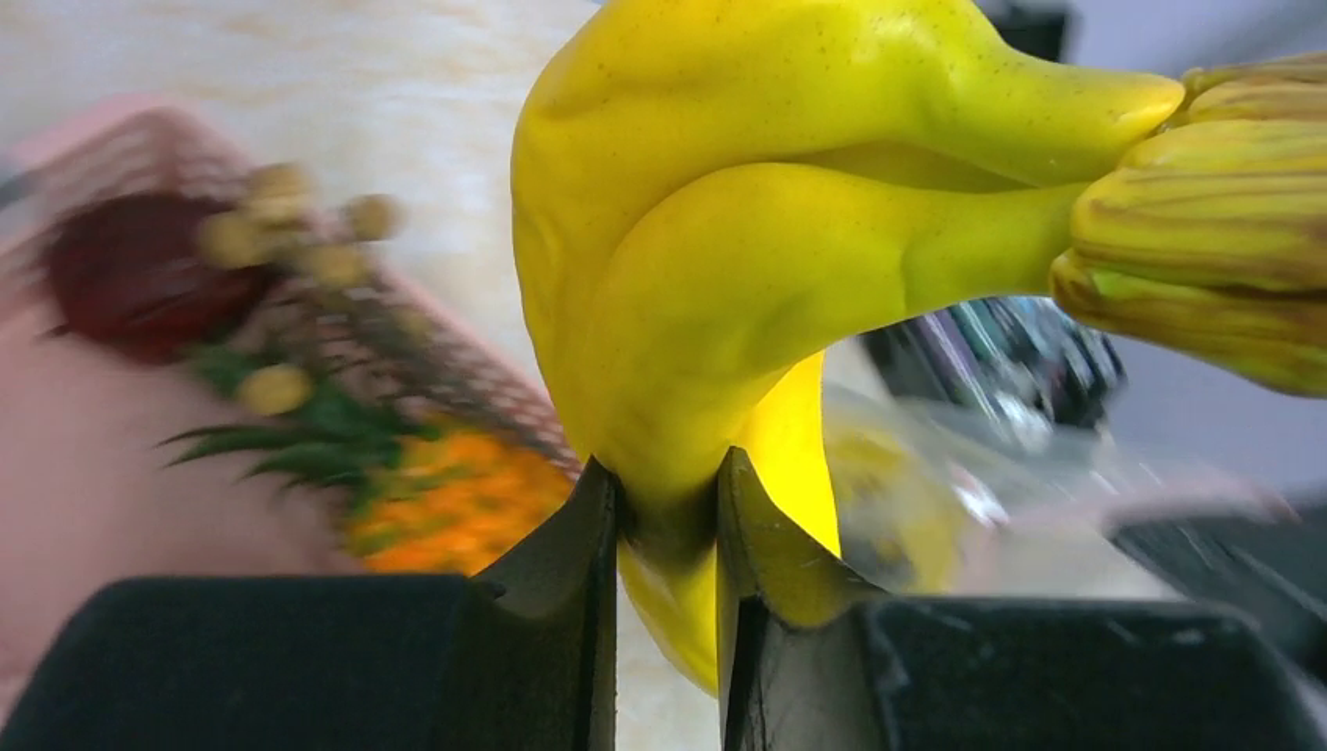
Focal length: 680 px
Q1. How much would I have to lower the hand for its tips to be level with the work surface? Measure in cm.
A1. 26.4 cm.

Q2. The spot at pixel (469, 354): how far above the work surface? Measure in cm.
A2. 7.7 cm.

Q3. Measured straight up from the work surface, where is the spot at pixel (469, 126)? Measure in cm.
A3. 0.0 cm.

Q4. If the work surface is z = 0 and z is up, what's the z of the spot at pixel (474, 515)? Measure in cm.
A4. 10.1 cm.

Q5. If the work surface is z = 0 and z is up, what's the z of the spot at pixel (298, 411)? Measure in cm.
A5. 6.5 cm.

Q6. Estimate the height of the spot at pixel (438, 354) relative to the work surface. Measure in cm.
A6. 8.1 cm.

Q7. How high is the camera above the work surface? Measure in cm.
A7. 38.9 cm.

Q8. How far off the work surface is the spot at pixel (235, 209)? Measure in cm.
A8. 8.8 cm.

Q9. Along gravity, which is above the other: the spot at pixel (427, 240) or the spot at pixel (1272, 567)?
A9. The spot at pixel (1272, 567).

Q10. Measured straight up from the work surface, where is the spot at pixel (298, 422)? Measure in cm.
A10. 6.2 cm.

